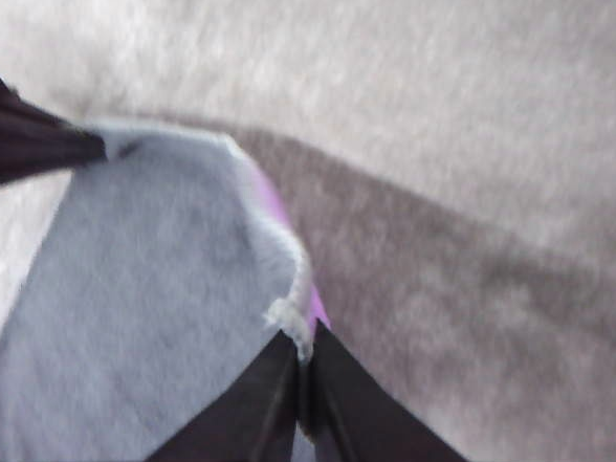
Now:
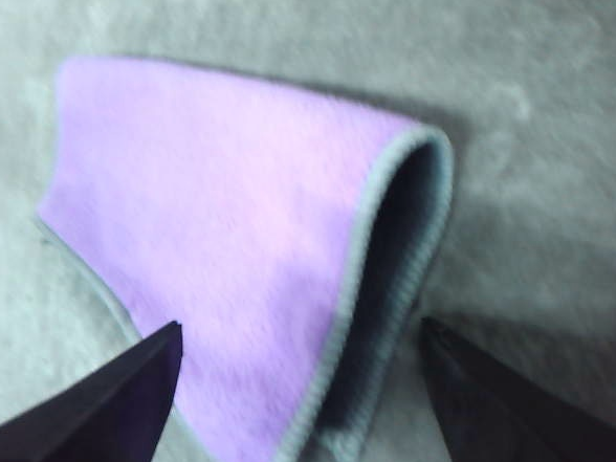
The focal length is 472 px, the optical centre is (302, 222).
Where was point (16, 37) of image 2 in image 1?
out of view
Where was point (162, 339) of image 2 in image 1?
on the gripper
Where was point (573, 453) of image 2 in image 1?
on the gripper
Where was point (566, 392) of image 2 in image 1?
on the gripper
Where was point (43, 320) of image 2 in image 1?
out of view
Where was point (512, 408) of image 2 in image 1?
on the gripper
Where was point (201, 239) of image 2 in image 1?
out of view
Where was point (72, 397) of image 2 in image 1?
on the gripper
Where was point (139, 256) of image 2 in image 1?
out of view
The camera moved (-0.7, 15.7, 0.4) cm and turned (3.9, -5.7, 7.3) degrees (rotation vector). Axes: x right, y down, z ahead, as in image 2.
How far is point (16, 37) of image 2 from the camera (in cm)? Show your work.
Same point in image 1: out of view, so can't triangulate
Depth ≈ 46.1 cm
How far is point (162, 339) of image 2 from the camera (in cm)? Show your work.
Same point in image 1: it moves with the camera, so can't triangulate
Depth ≈ 11.2 cm
